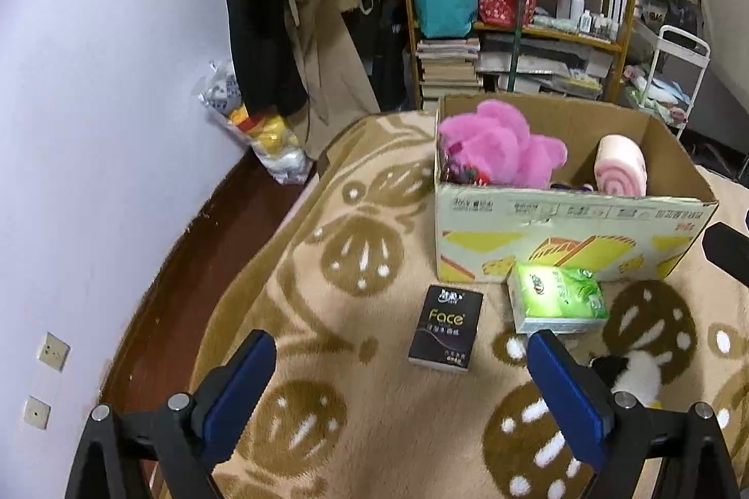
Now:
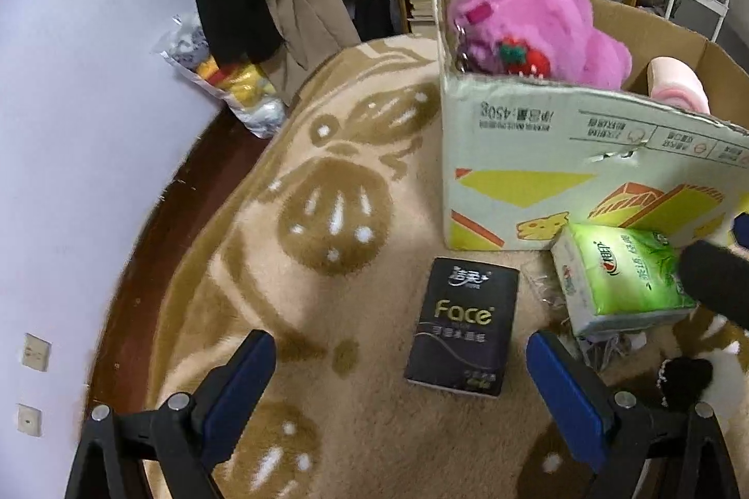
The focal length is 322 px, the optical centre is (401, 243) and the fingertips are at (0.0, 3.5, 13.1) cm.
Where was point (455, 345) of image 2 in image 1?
[440, 337]
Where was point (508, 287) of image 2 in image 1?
[475, 303]
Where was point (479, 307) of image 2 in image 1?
[455, 314]
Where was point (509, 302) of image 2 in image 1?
[475, 312]
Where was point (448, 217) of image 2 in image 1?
[439, 259]
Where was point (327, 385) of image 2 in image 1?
[354, 368]
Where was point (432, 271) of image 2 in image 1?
[428, 293]
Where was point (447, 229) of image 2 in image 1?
[439, 267]
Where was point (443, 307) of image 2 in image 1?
[434, 314]
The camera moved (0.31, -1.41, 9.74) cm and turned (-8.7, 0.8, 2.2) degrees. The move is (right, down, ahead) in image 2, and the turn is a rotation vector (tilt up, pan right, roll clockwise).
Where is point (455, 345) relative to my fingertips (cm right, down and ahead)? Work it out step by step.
Match in image 1: (440, 337)
Lens distortion: small
Without the rotation = (440, 337) rotated by (8.7, -0.8, -2.2) degrees = (437, 284)
Parallax in y = 284 - 345 = -61 px
Pixels from centre = 284 - 243 = 41 px
Depth = (focal length * move down - pixels from centre * move ahead) / parallax = (322 * (-1.41) - 41 * 9.74) / (-61) = (-454.02 - 399.34) / (-61) = -853.36 / (-61) = 14.0 cm
Right of the camera ≈ 2.5 cm
Down from the camera ≈ 4.7 cm
Offset = (right, down, depth) - fingertips = (2.5, 4.7, 14.0) - (0.0, 3.5, 13.1) = (2.5, 1.2, 0.9) cm
Would the fingertips close on that exact spot? maybe
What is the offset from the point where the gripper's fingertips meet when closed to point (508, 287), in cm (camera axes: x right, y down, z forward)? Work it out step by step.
Match in image 1: (475, 303)
Lens distortion: small
Without the rotation = (475, 303) rotated by (8.7, -0.8, -2.2) degrees = (470, 251)
Parallax in x = 470 - 508 = -38 px
Pixels from centre = 470 - 401 = 69 px
Depth = (focal length * move right - pixels from centre * move ahead) / parallax = (322 * 0.31 - 69 * 9.74) / (-38) = (99.82 - 672.06) / (-38) = -572.24 / (-38) = 15.1 cm
Right of the camera ≈ 5.3 cm
Down from the camera ≈ 2.2 cm
Offset = (right, down, depth) - fingertips = (5.3, 2.2, 15.1) - (0.0, 3.5, 13.1) = (5.3, -1.3, 2.0) cm
Would the fingertips close on that exact spot? no
